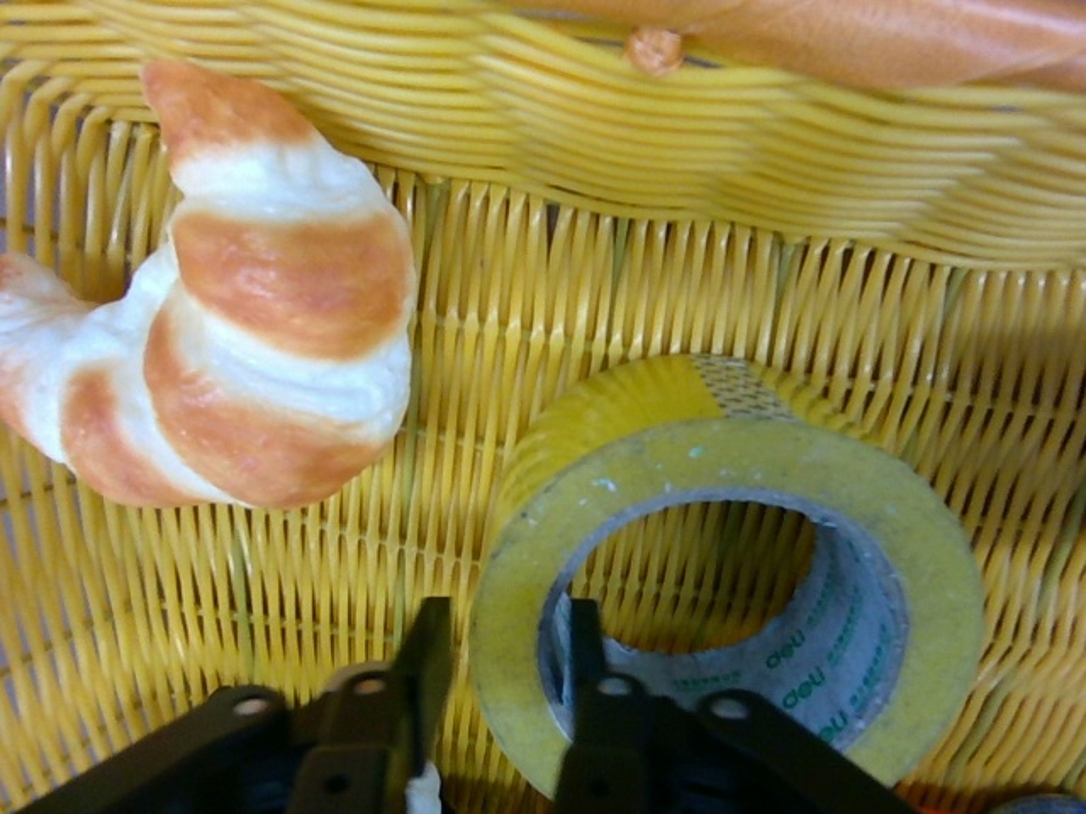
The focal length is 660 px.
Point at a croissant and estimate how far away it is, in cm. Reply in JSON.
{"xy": [240, 324], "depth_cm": 12.0}
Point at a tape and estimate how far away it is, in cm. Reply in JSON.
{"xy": [730, 579], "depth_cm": 19.4}
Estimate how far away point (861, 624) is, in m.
0.16
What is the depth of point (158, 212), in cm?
16.0
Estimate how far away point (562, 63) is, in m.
0.11
